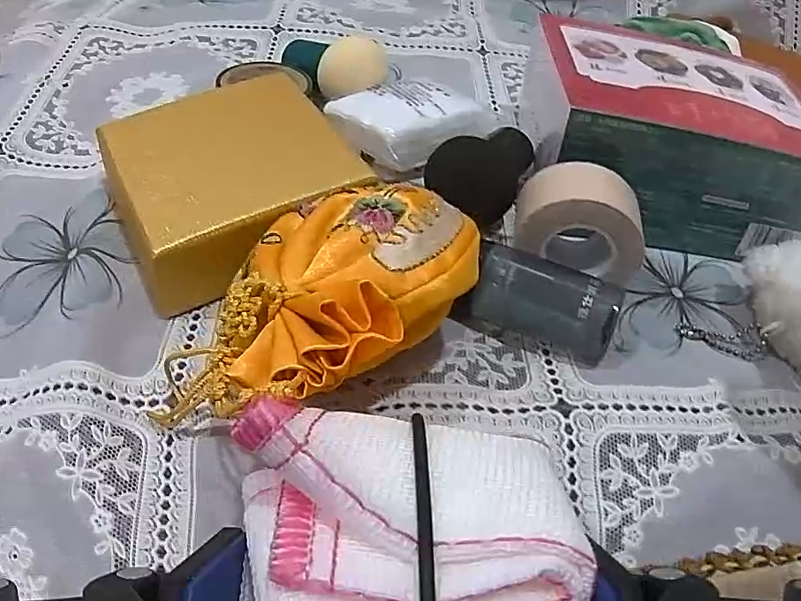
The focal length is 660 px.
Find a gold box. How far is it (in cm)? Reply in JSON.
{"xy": [200, 171], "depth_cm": 21.5}
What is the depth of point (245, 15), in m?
0.35
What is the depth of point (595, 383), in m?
0.21
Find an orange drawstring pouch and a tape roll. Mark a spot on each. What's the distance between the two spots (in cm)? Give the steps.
Orange drawstring pouch: at (352, 275), depth ≈ 17.4 cm
Tape roll: at (578, 216), depth ≈ 21.1 cm
Difference across the image ≈ 7.7 cm
Depth difference = 21.1 - 17.4 = 3.7 cm
Straight-line distance = √(difference across the image² + depth difference²) = √(7.7² + 3.7²) = 8.5 cm
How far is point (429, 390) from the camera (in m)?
0.21
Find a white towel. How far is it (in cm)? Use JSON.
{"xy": [328, 495], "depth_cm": 12.2}
